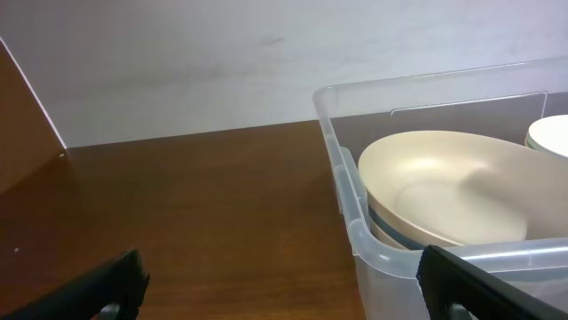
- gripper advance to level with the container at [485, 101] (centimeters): 28.9
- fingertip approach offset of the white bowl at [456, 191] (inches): 8.1
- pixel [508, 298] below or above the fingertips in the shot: below
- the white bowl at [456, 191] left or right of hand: right
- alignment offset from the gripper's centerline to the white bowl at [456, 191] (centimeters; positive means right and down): 19.4, 10.2
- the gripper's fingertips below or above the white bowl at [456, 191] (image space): below
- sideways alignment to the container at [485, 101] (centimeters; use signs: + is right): 25.5
